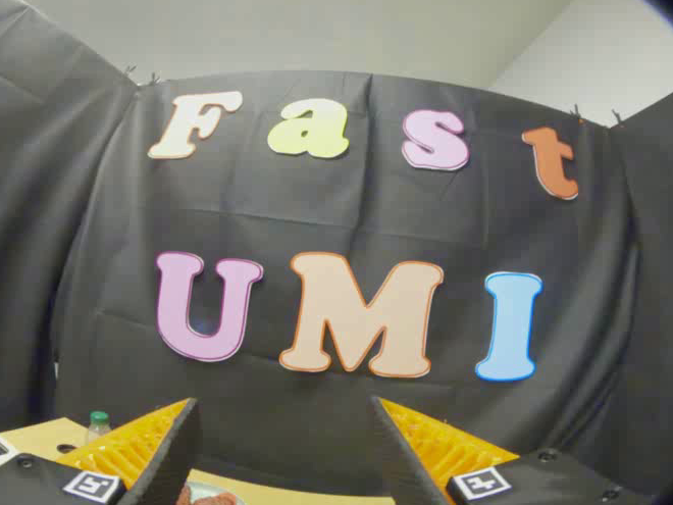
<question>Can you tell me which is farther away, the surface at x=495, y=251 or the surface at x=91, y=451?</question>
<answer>surface at x=495, y=251</answer>
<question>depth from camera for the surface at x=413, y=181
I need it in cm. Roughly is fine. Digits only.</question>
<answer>86</answer>
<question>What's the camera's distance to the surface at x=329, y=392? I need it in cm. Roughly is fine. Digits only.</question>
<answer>72</answer>
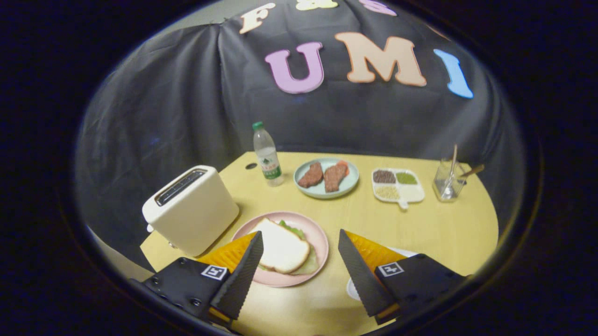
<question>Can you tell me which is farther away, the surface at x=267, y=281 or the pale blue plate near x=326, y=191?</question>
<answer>pale blue plate near x=326, y=191</answer>
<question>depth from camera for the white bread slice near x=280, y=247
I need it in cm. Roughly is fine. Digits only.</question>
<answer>26</answer>
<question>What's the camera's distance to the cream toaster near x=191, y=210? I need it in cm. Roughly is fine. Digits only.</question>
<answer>26</answer>
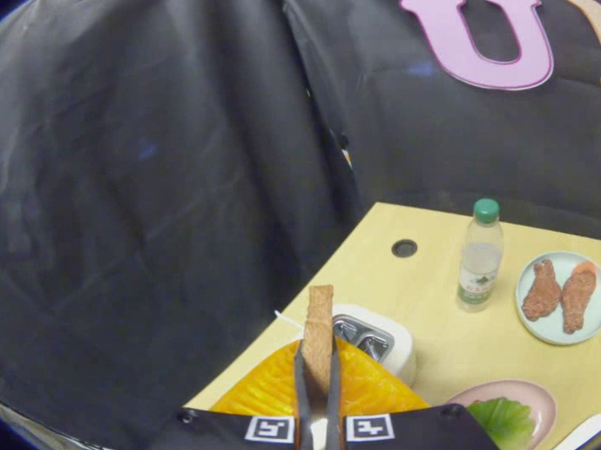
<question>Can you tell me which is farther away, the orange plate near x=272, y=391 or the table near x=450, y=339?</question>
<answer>table</answer>
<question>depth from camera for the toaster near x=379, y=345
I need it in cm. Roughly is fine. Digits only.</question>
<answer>24</answer>
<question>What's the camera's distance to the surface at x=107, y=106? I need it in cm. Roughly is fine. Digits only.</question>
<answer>42</answer>
